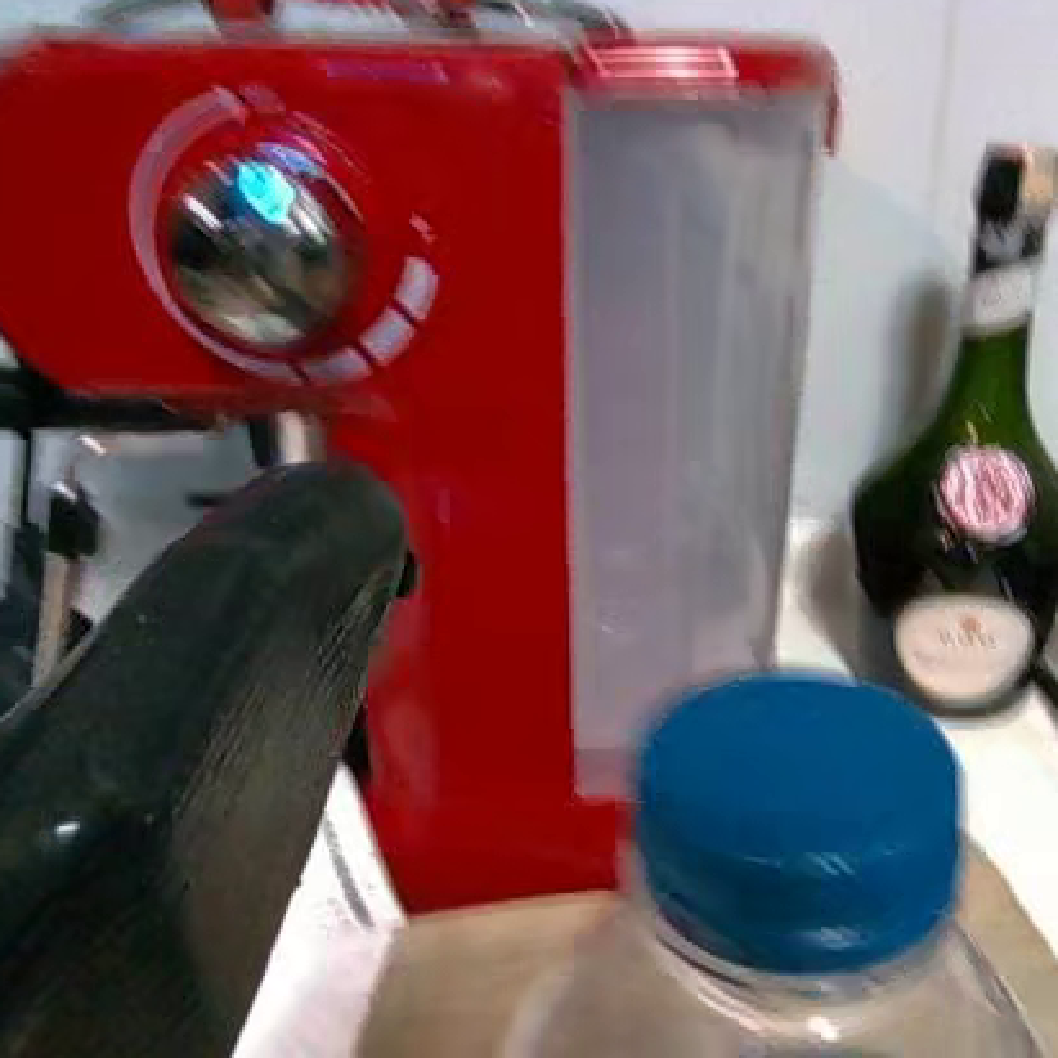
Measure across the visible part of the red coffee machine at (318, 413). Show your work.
Actual size: about 21.3 cm
Edge pixels: (45, 381), (789, 469)
Size in pixels = sqrt((789 - 45)^2 + (469 - 381)^2) = 749 px
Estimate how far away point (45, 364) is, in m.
0.272
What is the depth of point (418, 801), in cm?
31.7
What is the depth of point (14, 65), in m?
0.251
